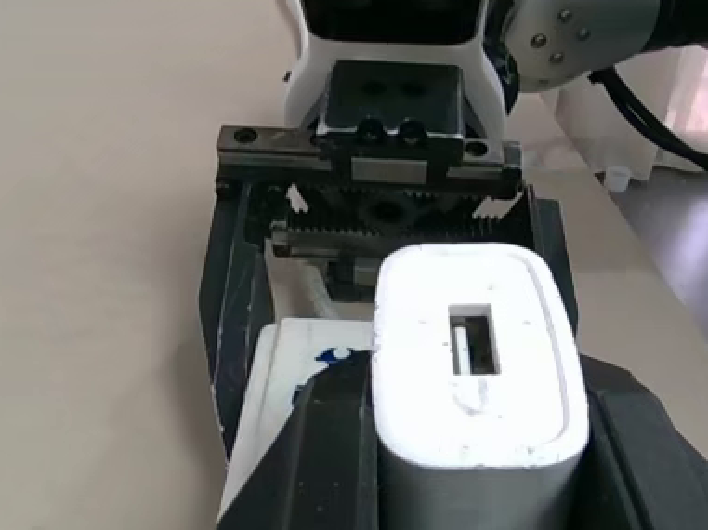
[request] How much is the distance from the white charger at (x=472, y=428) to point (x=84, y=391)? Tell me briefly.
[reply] Around 13.7 centimeters, point to point.
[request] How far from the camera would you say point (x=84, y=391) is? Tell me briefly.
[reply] 18.3 centimeters or so.
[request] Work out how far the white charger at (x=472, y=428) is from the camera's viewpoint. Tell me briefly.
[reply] I'd say 7.2 centimeters.
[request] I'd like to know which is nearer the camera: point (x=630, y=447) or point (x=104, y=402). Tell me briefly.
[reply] Point (x=630, y=447) is closer.
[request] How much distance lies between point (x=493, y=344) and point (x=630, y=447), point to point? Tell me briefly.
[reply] Roughly 2.1 centimeters in a straight line.
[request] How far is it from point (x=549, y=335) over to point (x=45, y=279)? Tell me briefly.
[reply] They're about 17.8 centimeters apart.
